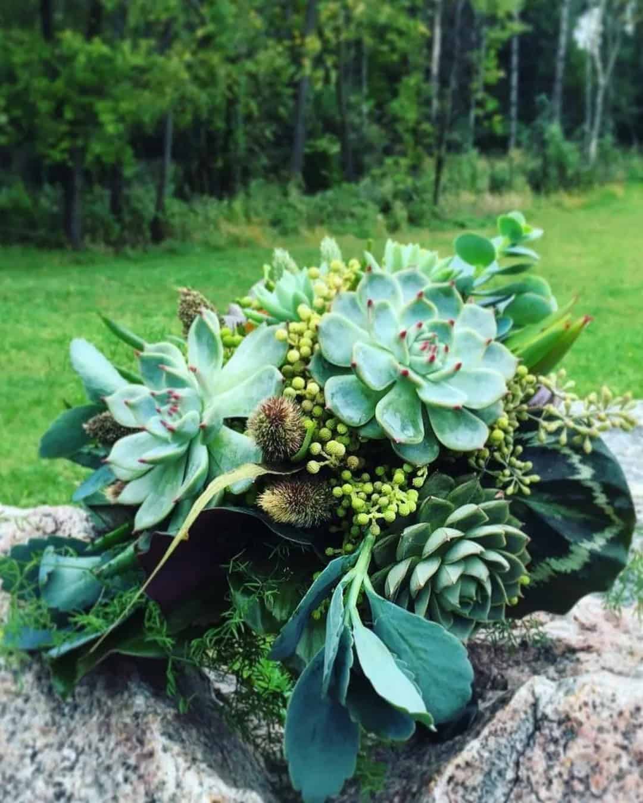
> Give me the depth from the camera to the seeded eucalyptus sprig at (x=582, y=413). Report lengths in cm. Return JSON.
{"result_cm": 84.2}
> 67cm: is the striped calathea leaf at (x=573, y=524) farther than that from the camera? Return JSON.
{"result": true}
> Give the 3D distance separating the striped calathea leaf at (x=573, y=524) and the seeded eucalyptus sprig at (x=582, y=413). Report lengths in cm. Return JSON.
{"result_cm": 6.5}
